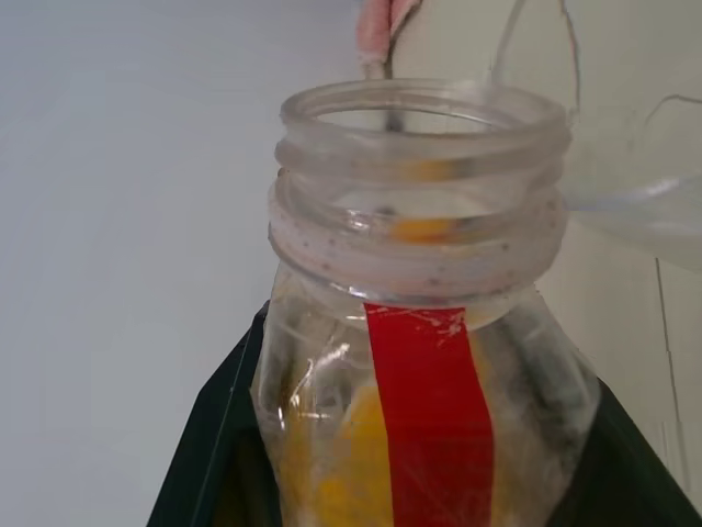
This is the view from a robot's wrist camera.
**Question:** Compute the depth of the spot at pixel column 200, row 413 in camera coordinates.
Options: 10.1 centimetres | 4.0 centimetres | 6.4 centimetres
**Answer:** 6.4 centimetres

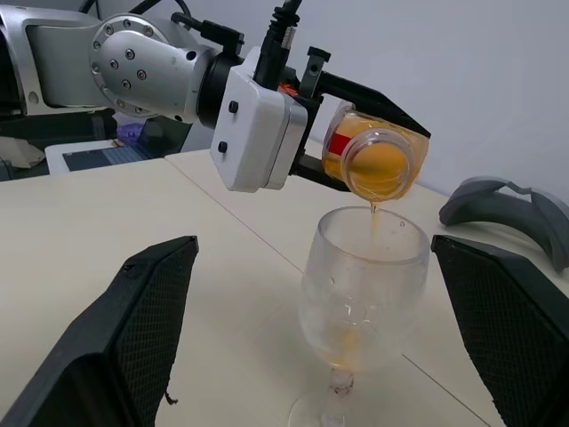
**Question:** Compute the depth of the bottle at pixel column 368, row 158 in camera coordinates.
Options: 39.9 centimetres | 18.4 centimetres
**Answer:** 18.4 centimetres

